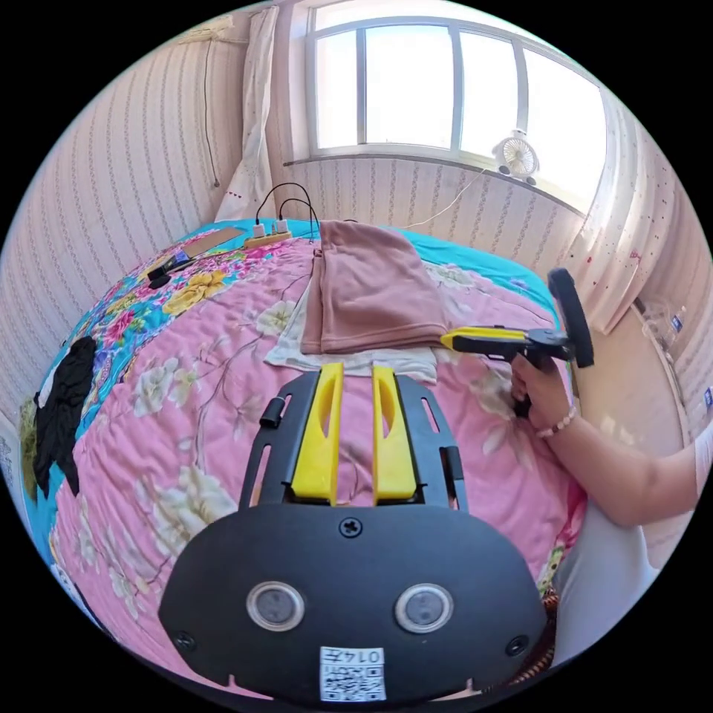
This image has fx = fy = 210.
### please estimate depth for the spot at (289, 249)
64.4 cm or so.

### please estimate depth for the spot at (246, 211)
115.6 cm or so.

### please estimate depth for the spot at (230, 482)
21.0 cm or so.

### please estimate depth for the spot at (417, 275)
41.1 cm or so.

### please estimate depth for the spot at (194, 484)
19.9 cm or so.

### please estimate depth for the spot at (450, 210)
99.1 cm or so.

